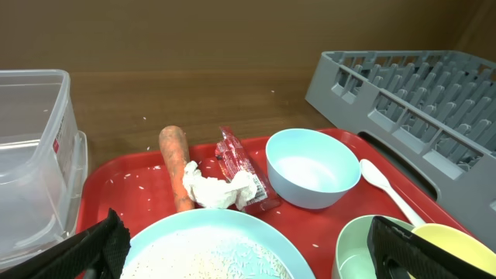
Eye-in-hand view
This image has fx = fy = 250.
To place the red tray at pixel [135, 171] at the pale-blue plate at pixel [233, 221], the robot would have to move it horizontally to the right in the image.
Along the image's vertical axis, the pale-blue plate at pixel [233, 221] is displaced from the red tray at pixel [135, 171] in this direction: down.
